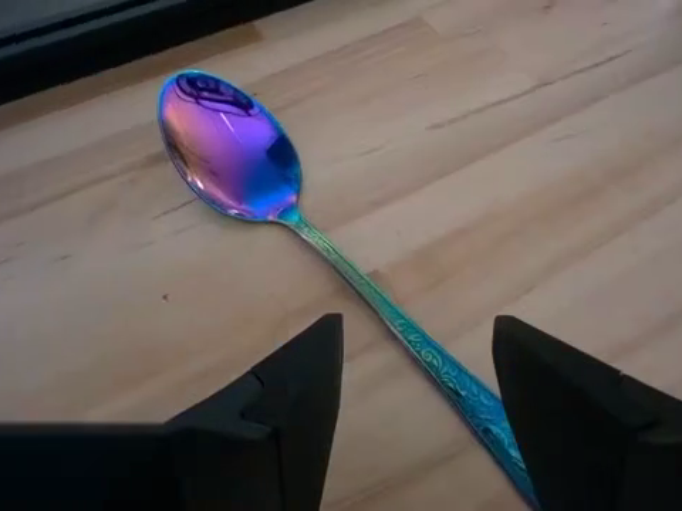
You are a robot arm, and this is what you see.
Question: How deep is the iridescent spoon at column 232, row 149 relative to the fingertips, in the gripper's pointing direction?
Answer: 72 mm

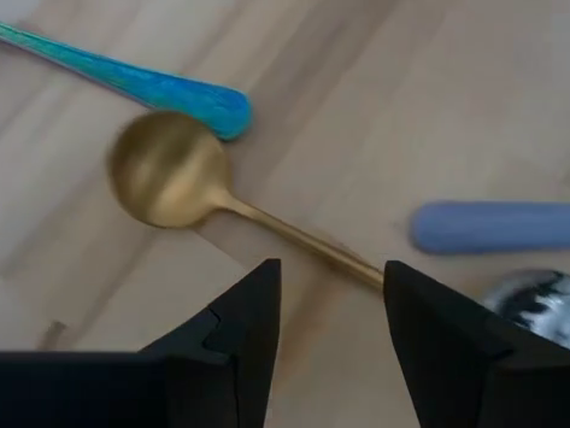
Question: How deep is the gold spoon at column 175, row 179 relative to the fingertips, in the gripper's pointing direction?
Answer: 29 mm

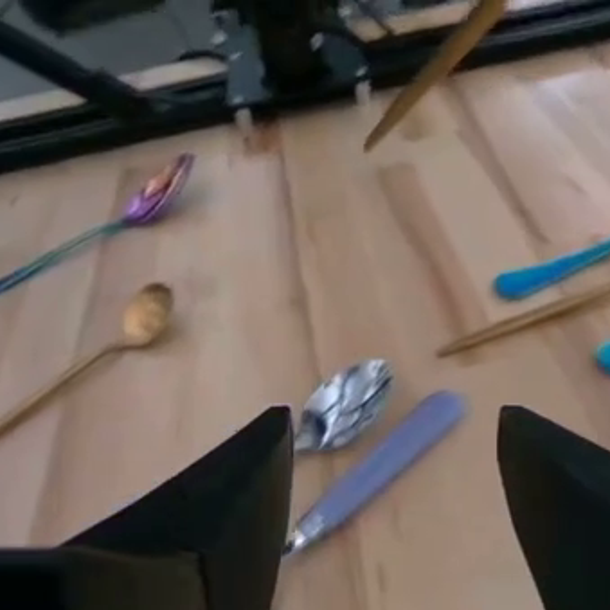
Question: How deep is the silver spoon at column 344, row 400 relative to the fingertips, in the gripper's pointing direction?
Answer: 140 mm

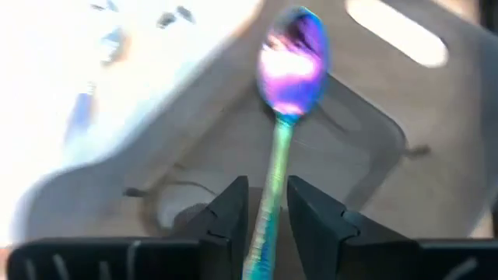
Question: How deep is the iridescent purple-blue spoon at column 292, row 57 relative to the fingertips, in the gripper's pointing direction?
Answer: 74 mm

